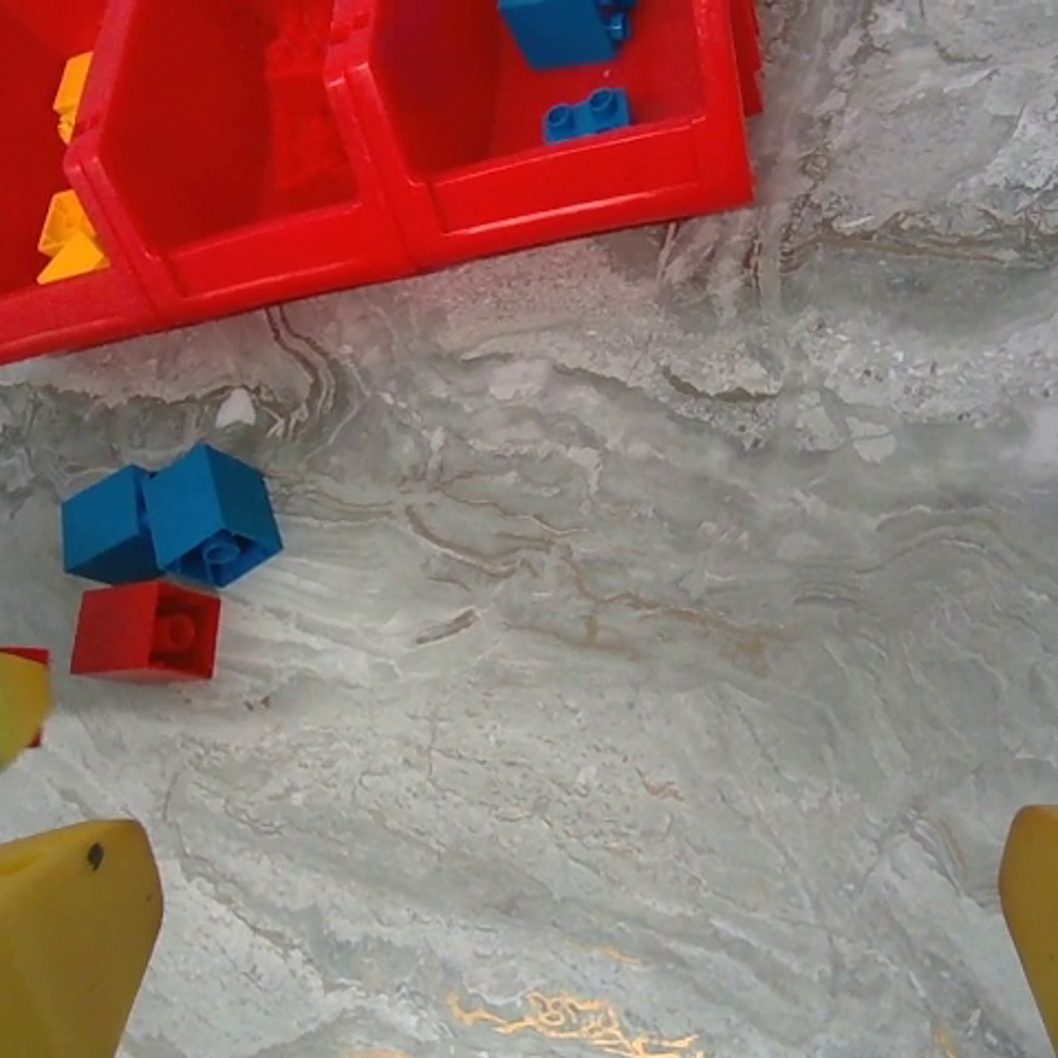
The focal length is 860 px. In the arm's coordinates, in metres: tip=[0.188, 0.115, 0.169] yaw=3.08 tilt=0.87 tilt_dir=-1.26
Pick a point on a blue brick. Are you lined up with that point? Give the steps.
Blue brick: pixel (208, 505)
Where the gripper would land if lowered vertically: (814, 846)
Gap right in the picture ≈ -0.194 m
Gap up in the picture ≈ 0.118 m
Picture right, in the arm's axes = (cos(yaw), sin(yaw)) = (cos(3.08), sin(3.08)) = (-0.998, 0.062)
Picture up, in the arm's axes = (-sin(yaw), cos(yaw)) = (-0.062, -0.998)
Move = gap right × picture right + gap up × picture up = -0.194 × (-0.998, 0.062) + 0.118 × (-0.062, -0.998) = (0.186, -0.130) m
Target = tip + move = (0.188, 0.115) + (0.186, -0.130) = (0.374, -0.015) m
Length of the move = √(0.186² + (-0.130)²) = 0.227 m
Lined up (within 0.02 m)? 0.227 ≥ 0.02, so no
